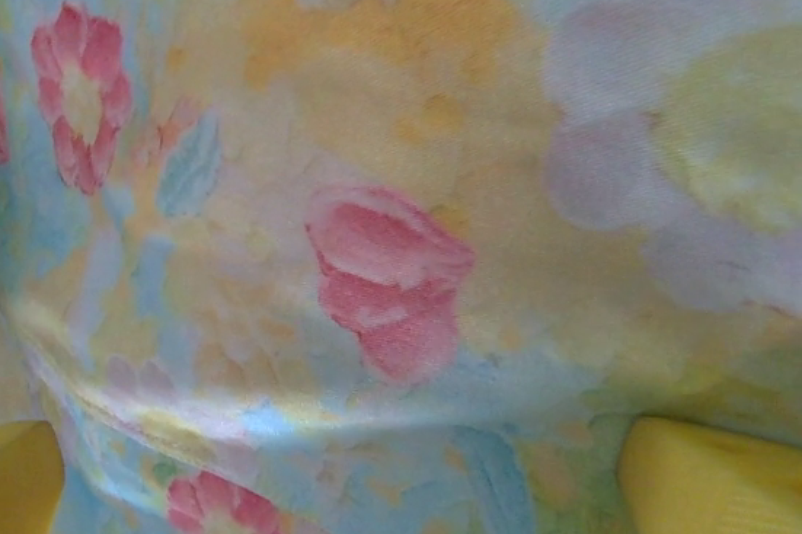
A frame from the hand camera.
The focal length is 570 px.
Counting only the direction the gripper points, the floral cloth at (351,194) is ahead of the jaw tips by 2.9 centimeters.
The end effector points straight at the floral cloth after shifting 0.2 centimeters to the right and 3.3 centimeters up.
